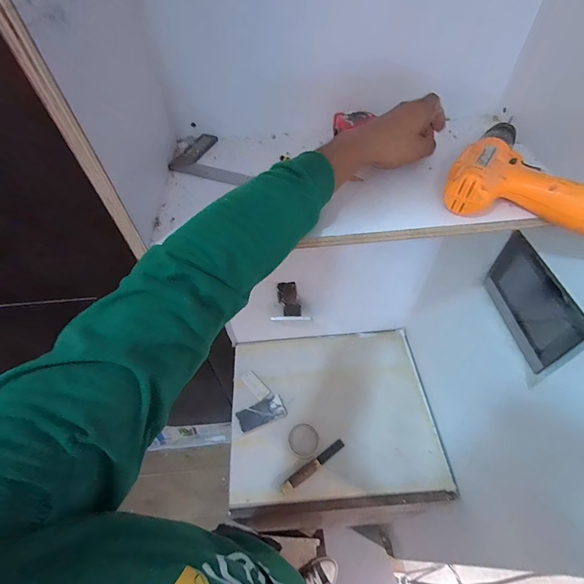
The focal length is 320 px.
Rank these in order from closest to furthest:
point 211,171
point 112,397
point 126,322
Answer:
point 112,397, point 126,322, point 211,171

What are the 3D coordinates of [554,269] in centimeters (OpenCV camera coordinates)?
(39.7, -3.4, 49.3)

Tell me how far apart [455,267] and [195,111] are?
2.431ft

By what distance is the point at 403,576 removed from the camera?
143.9 cm

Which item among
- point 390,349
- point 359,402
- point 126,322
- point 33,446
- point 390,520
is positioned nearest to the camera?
point 33,446

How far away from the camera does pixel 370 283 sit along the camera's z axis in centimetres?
102.2

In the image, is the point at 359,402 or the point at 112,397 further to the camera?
the point at 359,402

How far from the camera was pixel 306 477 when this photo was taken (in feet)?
2.816

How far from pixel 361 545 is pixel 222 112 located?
69.29 inches

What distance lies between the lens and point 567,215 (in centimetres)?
35.9

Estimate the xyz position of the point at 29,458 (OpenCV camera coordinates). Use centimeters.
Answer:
(-15.1, 9.6, 18.7)

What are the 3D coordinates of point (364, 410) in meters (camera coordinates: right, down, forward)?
(0.215, 0.353, 0.963)

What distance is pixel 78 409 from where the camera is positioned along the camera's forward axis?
207mm

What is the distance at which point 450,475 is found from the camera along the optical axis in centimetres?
86.5

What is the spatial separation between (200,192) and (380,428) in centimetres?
80.9

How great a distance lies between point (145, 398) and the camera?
0.242 meters

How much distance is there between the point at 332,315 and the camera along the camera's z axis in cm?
107.6

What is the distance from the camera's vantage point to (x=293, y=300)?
3.243 feet

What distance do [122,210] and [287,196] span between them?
0.581ft

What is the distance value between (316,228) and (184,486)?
1.931 m

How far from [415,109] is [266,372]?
86.4 centimetres

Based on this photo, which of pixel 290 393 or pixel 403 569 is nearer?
pixel 290 393
